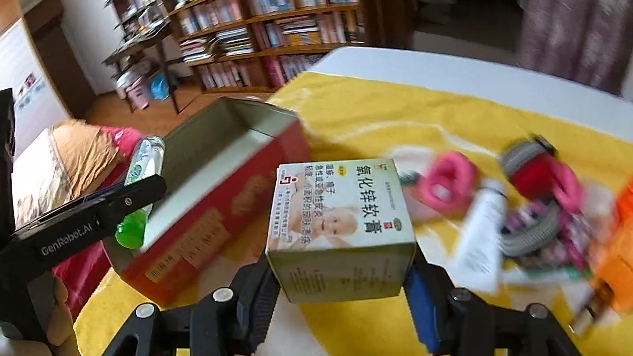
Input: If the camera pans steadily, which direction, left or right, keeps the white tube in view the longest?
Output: right
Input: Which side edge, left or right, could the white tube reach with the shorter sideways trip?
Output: right
